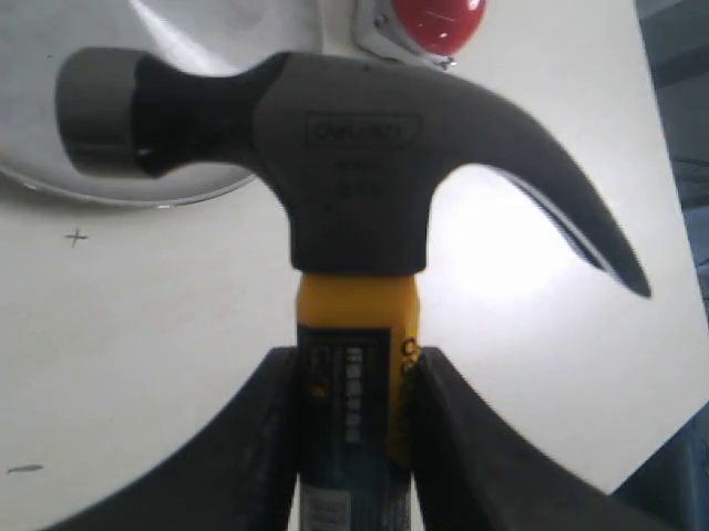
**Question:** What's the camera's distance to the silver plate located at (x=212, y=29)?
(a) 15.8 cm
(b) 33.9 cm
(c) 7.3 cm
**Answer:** (b)

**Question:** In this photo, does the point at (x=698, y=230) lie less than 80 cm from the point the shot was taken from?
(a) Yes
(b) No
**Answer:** (b)

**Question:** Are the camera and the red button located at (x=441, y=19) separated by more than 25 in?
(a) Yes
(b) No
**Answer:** (b)

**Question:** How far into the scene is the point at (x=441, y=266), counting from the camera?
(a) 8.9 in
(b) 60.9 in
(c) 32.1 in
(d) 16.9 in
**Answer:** (d)

